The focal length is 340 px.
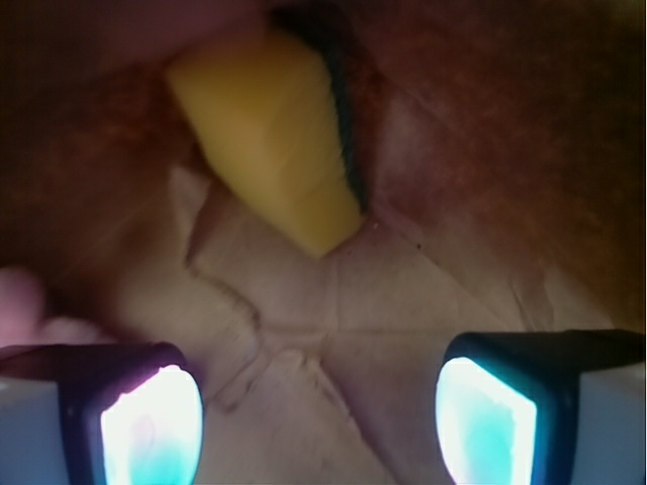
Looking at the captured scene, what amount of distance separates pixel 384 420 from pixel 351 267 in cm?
4.9

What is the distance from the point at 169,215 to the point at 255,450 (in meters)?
0.082

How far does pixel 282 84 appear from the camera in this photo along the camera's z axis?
68 millimetres

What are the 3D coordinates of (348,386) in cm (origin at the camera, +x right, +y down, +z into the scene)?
(1.3, 4.3, 10.3)

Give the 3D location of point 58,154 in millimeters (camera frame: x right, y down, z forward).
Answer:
(-77, -29, 98)

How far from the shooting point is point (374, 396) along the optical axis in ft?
0.335

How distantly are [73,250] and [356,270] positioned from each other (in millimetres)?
96

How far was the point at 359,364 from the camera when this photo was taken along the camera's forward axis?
105 millimetres

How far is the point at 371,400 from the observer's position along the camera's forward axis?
102mm

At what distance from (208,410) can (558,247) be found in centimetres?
11.6

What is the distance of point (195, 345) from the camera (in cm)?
10.6

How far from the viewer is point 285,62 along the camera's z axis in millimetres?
68

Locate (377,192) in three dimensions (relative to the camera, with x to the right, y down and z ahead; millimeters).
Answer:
(24, -18, 112)

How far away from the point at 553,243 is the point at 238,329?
99 mm

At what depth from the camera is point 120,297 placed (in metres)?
0.109

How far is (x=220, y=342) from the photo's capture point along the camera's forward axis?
10.7 centimetres

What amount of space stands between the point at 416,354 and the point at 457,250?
0.036 meters

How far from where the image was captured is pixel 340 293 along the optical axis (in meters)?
0.111
